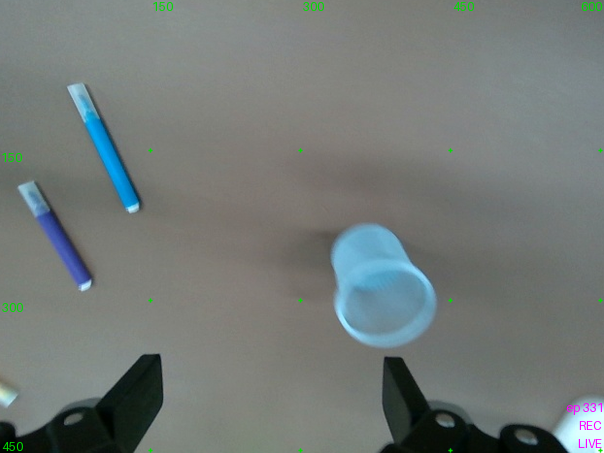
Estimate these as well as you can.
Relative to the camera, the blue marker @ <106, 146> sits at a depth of 0.381 m.
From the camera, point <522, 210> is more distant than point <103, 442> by 0.321 m.
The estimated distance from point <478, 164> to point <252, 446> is 0.496 m.
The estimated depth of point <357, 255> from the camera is 0.371 m.
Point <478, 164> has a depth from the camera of 0.397 m.
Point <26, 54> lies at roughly 0.356 m from the camera.
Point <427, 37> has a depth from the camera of 0.353 m.
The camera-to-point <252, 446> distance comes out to 0.552 m.
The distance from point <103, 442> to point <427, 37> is 0.387 m.
